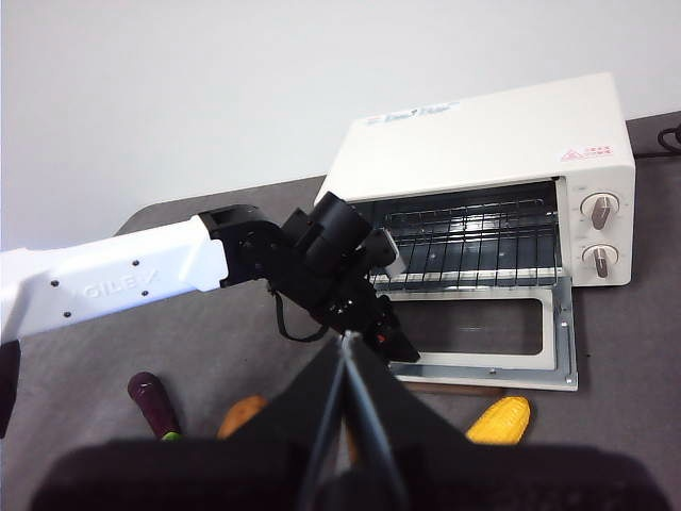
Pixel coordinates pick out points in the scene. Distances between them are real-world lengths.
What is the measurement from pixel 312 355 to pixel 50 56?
0.867 metres

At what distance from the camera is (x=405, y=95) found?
931 millimetres

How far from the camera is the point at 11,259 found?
1.235 ft

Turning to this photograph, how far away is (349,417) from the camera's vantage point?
0.114 meters

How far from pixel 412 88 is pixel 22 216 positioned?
1.130 m

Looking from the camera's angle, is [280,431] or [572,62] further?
[572,62]

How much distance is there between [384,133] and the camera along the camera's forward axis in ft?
2.285

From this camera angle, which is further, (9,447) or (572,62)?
(572,62)

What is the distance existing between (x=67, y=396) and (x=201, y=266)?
54.3 cm

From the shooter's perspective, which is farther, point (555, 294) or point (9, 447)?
point (9, 447)

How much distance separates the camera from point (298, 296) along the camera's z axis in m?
0.475

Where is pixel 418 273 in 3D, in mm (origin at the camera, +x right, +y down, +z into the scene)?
(99, 27, 676)

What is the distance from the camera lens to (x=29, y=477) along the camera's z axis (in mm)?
672

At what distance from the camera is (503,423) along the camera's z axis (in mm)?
485

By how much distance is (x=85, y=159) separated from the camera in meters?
1.183

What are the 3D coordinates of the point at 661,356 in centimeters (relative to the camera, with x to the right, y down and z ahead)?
(34.4, 11.3, 53.1)

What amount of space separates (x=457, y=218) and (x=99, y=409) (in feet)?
2.030

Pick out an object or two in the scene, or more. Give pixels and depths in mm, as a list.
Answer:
- oven (479, 132): 614 mm
